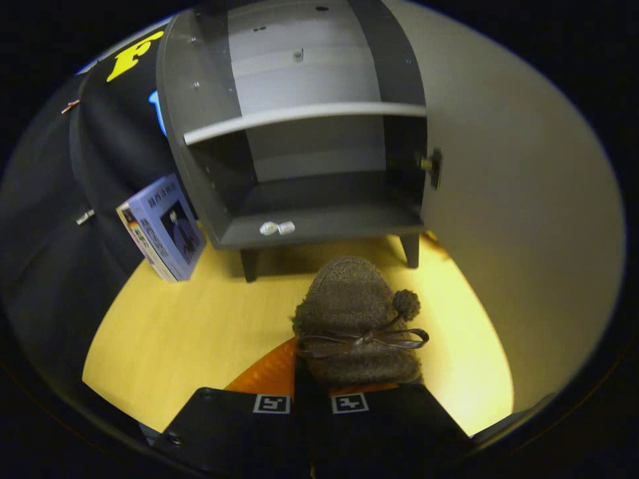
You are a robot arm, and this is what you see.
the surface at (460,183) distance from viewpoint (centimetres): 18.4
the surface at (373,218) camera depth (centimetres): 33.0
depth to the shelf at (307,113) (centimetres): 23.8
the surface at (428,273) depth from viewpoint (centimetres): 35.9
